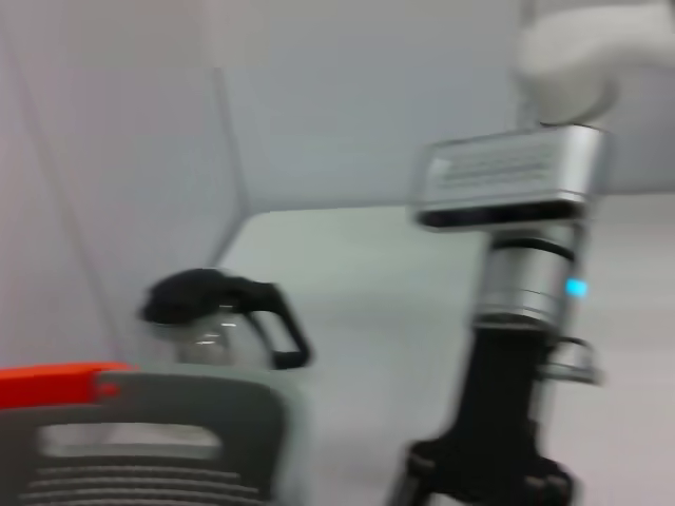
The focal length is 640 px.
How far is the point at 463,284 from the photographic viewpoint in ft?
2.333

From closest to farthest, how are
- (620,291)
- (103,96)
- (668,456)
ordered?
(668,456) → (103,96) → (620,291)

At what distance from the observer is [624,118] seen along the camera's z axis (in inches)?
30.87

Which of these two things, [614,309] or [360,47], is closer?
[614,309]

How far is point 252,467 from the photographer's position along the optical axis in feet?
1.227

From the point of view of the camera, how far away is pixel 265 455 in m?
0.366

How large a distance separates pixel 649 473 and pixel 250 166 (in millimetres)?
627

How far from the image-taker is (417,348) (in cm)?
63.1

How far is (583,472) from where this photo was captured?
486mm

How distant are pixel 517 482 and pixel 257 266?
52.3 cm

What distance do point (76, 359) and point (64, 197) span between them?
13.6cm

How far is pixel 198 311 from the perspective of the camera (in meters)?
0.530

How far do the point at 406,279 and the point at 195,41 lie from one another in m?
0.371

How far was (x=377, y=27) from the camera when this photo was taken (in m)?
0.778

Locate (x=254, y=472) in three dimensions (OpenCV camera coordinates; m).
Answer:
(-0.044, 0.125, 0.376)

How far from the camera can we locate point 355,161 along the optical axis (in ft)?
2.885

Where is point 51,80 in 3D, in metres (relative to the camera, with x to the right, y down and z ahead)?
(-0.221, -0.140, 0.514)

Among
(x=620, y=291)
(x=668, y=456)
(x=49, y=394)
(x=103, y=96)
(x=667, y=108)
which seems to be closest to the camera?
(x=49, y=394)

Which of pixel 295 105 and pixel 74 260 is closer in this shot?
pixel 74 260

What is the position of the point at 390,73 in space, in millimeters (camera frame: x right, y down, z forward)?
(75, -230, 804)

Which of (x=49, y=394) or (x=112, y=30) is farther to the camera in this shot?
(x=112, y=30)

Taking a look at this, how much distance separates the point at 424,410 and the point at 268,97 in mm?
480

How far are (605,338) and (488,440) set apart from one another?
316 mm
